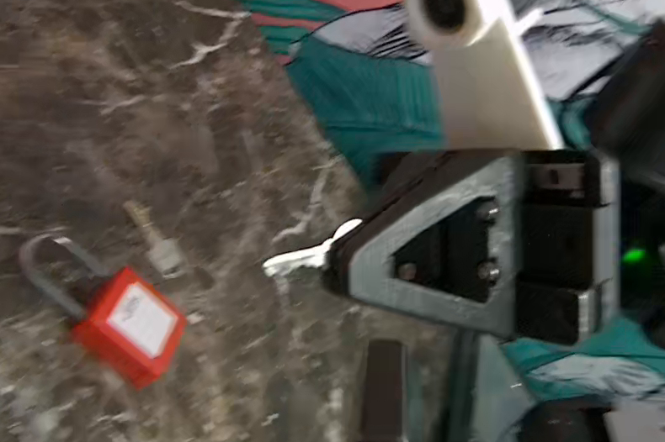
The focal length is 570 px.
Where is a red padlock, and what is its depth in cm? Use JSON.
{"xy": [129, 328], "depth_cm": 28.5}
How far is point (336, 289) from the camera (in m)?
0.172
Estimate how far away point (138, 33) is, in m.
0.440
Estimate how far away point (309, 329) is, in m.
0.443
